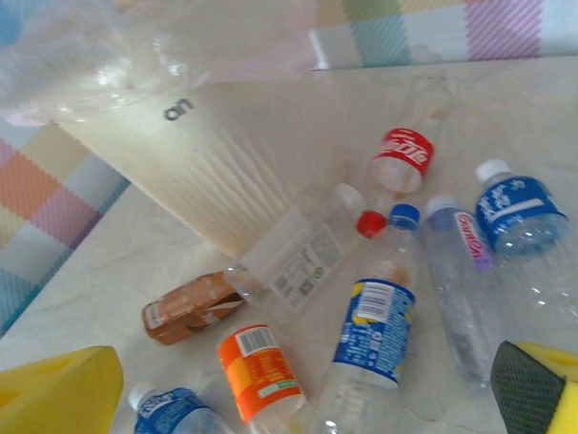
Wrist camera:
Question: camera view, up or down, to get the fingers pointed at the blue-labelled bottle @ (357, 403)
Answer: down

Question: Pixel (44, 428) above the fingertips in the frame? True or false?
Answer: False.

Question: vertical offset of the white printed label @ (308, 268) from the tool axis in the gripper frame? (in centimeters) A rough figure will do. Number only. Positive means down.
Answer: +14

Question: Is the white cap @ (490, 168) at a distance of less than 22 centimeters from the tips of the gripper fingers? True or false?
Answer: False.

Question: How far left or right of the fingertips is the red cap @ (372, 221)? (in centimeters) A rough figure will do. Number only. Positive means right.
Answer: +7

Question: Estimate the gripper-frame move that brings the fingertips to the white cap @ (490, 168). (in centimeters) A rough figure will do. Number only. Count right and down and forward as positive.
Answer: (+18, +4, +28)

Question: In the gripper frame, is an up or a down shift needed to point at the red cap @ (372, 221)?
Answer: down

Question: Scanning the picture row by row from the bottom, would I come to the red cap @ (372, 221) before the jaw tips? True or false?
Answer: False.

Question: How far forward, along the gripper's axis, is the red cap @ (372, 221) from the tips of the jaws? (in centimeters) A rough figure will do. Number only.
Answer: 28

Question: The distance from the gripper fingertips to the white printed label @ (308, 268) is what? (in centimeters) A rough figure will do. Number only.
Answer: 29

